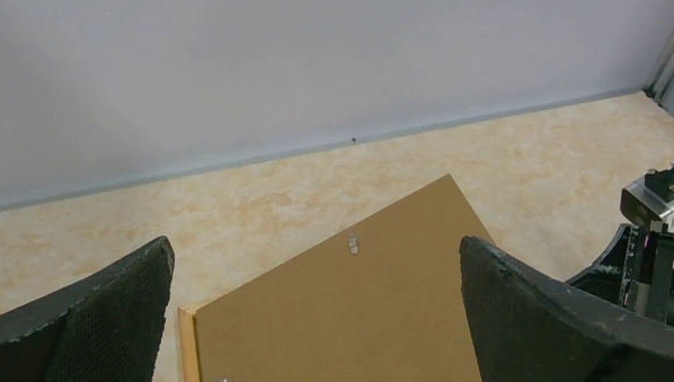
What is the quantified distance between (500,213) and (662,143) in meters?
0.308

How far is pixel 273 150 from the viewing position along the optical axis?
74.0 centimetres

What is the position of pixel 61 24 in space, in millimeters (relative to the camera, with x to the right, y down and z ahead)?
(-315, -191, 537)

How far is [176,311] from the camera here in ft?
1.798

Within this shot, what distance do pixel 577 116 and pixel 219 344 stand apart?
0.650m

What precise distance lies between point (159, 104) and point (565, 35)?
0.607 meters

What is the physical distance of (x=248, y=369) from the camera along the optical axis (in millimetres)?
461

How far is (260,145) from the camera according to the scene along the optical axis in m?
0.736

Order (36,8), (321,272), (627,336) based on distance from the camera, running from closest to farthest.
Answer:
(627,336)
(321,272)
(36,8)

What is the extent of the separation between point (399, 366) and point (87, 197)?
50.7cm

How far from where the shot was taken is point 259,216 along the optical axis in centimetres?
64.8

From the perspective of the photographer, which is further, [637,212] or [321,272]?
[321,272]

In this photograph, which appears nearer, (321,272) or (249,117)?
(321,272)

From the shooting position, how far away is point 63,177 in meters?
0.676

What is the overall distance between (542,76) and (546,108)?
59 mm

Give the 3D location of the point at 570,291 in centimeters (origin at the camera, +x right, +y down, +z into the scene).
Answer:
(4.8, 2.1, 10.2)

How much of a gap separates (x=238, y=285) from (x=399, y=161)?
298 millimetres

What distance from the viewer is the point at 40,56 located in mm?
555

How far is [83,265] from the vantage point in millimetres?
592

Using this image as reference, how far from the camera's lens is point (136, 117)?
2.114 feet

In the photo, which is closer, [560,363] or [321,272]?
[560,363]

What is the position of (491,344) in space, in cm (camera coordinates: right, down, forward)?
(3.8, 3.8, 12.2)

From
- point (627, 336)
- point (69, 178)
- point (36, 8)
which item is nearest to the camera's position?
point (627, 336)
